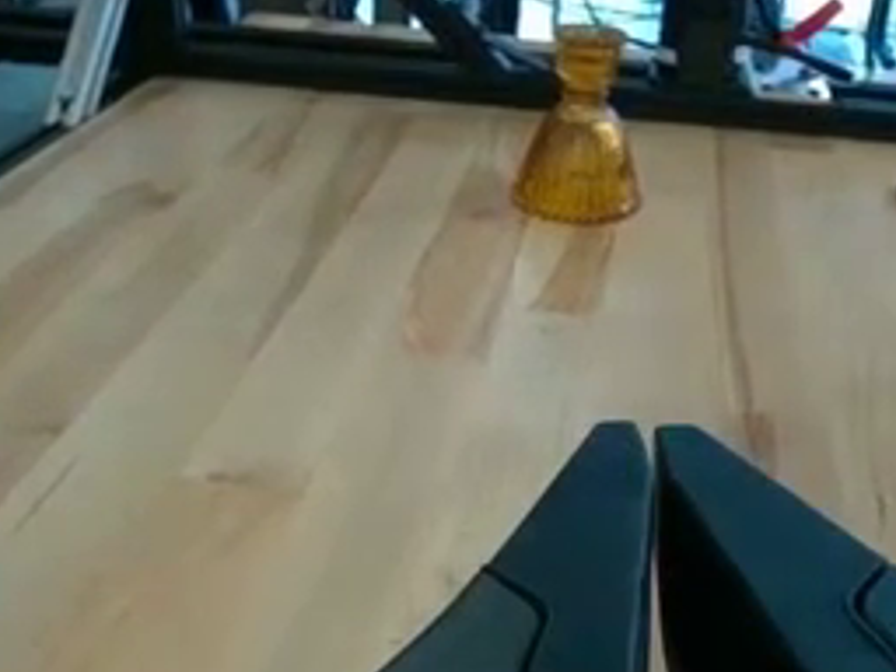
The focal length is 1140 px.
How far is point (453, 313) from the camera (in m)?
0.486
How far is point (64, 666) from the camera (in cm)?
29.5
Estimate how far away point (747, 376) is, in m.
0.453
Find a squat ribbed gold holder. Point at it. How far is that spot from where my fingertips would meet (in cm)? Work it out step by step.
Where the fingertips would meet: pixel (676, 491), depth ≈ 10.9 cm
Squat ribbed gold holder: pixel (575, 176), depth ≈ 58.3 cm
Forward = object depth - fingertip depth = 58.3 - 10.9 = 47.4 cm
Right of the fingertips ≈ -0.5 cm
Down from the fingertips ≈ -8.0 cm
Straight-line distance = √(forward² + right² + down²) = √(47.4² + (-0.5)² + (-8.0)²) = 48.1 cm
